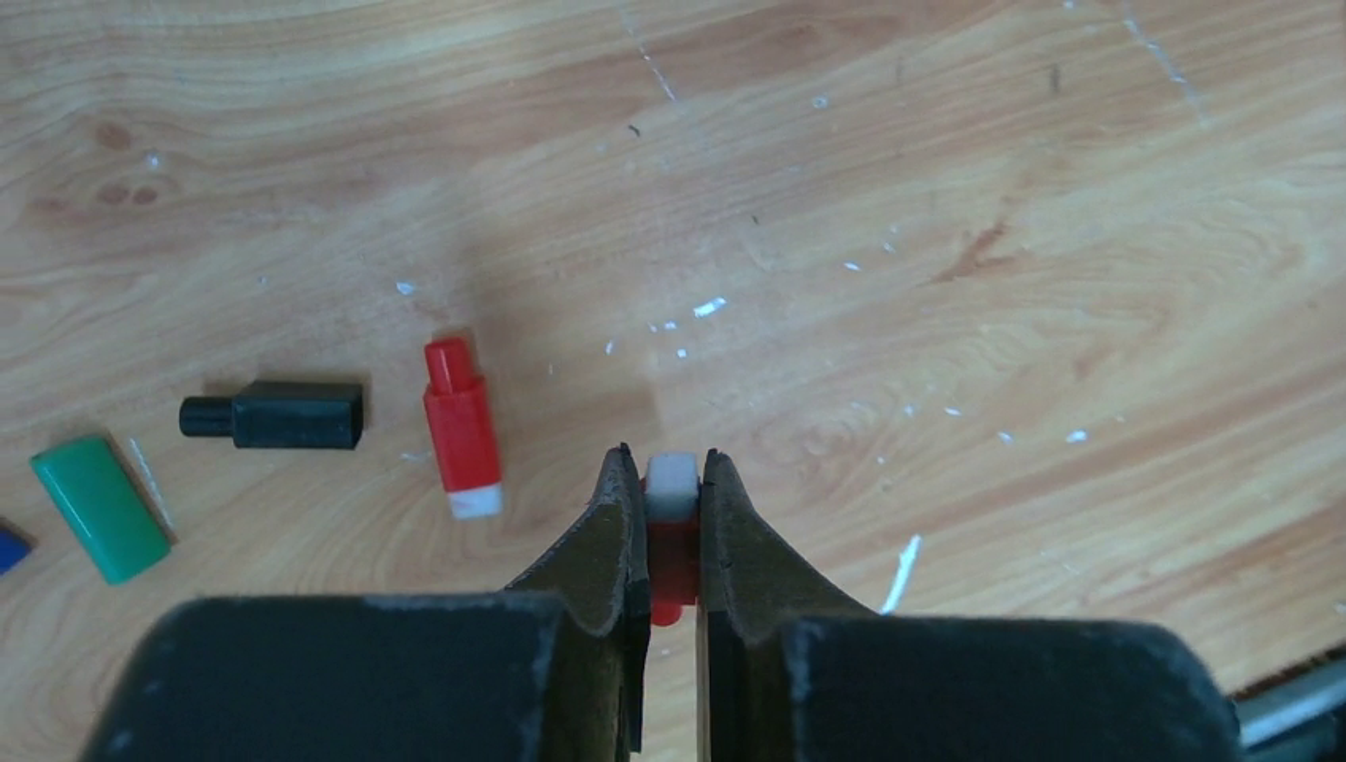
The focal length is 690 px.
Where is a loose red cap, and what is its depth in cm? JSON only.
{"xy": [461, 429], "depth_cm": 15.1}
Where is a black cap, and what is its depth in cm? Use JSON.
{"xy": [273, 416], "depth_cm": 14.0}
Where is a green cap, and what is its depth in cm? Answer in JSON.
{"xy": [100, 508], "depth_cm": 14.1}
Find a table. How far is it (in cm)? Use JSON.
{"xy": [953, 238], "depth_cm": 17.9}
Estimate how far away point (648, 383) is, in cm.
17.1
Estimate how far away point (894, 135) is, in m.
0.167
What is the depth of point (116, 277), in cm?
13.7
